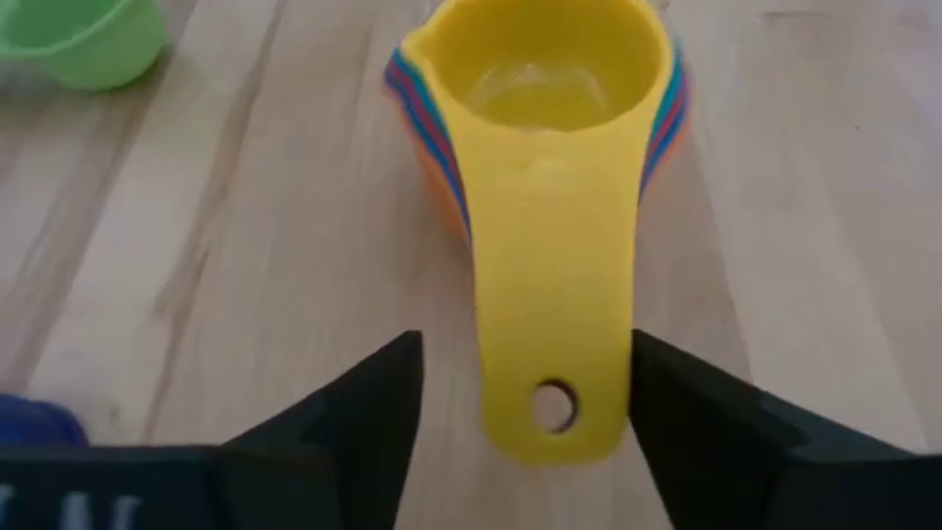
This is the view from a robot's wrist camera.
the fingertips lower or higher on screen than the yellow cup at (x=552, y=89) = Lower.
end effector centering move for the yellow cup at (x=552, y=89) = 1.4 cm to the right, 5.6 cm up.
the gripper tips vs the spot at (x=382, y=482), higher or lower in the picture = Higher.
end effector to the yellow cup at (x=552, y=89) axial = 6.3 cm.
